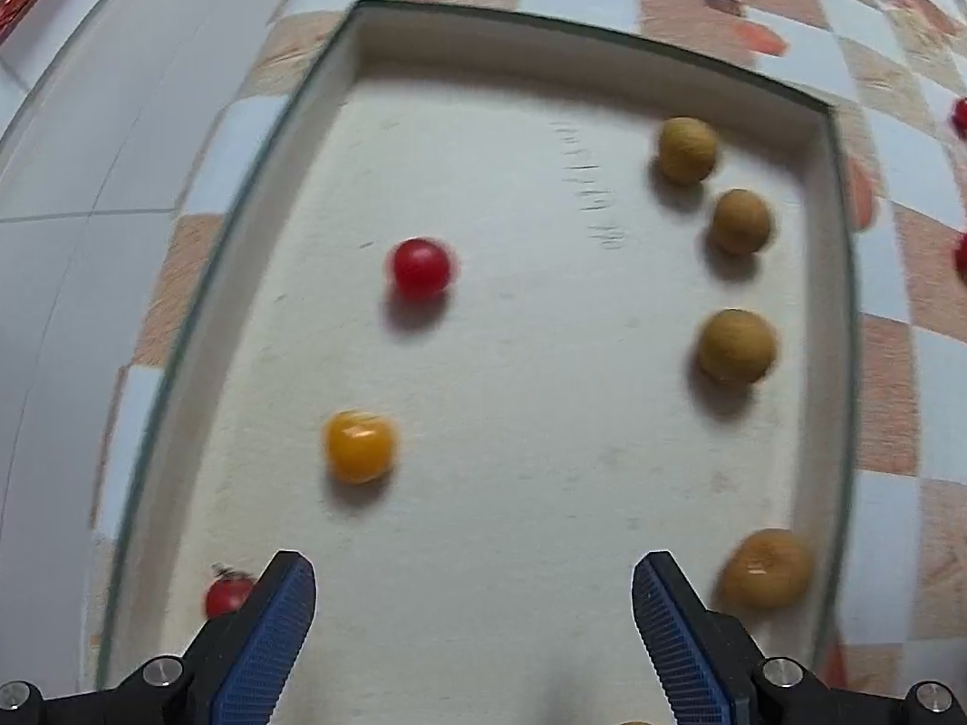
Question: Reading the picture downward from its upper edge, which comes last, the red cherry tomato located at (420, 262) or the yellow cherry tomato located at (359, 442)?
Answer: the yellow cherry tomato

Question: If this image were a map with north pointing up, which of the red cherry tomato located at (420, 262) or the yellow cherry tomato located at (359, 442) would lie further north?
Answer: the red cherry tomato

